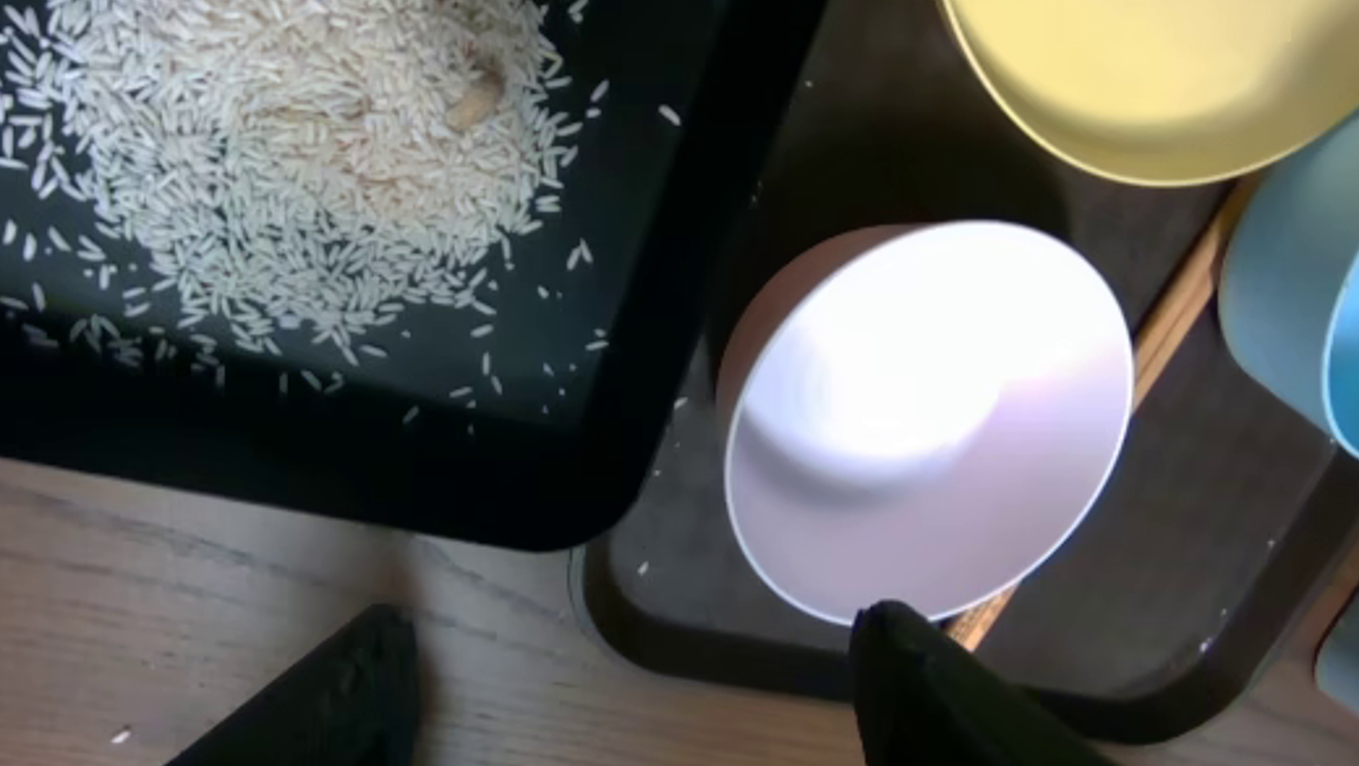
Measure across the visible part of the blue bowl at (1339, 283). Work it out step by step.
True span ≈ 9.7 cm
Edges: (1339, 129), (1339, 443)
Span in pixels = 443 - 129 = 314 px
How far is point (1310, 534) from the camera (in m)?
0.333
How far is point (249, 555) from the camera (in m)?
0.251
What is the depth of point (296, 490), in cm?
20.8
